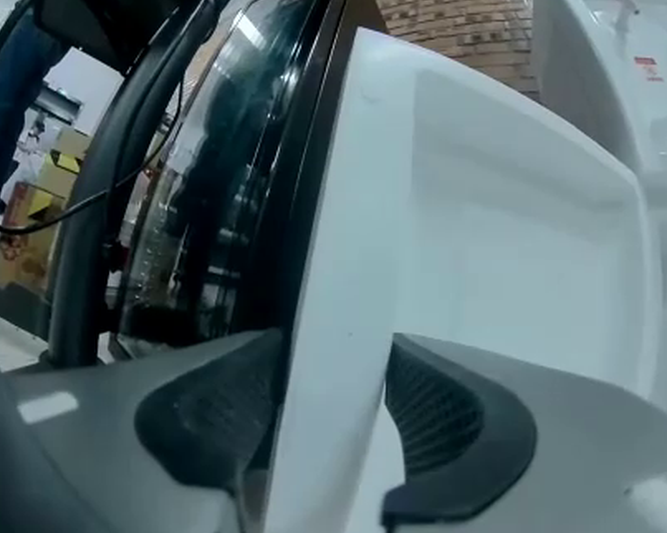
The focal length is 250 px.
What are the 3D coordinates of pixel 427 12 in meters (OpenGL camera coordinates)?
(0.385, 0.966, -0.627)

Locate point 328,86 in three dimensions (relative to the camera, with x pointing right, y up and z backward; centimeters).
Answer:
(-0.7, 27.4, -32.0)

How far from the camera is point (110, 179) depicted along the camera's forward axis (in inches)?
6.64

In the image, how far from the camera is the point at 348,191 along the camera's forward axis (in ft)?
0.306

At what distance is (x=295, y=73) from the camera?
28.2 cm

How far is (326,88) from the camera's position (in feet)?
1.045

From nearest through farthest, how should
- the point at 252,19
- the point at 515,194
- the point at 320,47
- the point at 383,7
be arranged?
the point at 515,194, the point at 320,47, the point at 252,19, the point at 383,7

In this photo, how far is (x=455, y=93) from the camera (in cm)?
9.8

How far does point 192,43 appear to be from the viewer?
0.188 meters

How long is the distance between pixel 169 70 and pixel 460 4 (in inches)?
43.28

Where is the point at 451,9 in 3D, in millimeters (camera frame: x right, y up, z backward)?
(466, 948, -583)

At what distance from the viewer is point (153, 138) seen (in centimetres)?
19.6

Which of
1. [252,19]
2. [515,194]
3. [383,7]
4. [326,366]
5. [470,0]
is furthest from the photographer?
[383,7]

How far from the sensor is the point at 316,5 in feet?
0.979

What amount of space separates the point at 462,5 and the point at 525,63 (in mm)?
408

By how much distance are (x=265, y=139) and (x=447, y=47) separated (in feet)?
2.607

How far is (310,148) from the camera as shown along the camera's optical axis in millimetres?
307

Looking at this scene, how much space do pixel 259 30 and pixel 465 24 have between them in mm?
746

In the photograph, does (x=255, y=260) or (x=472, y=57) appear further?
(x=472, y=57)

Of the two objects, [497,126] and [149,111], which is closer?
[497,126]

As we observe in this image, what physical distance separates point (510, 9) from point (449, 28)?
260mm

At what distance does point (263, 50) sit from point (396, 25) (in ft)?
2.468

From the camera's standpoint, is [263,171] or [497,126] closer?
[497,126]
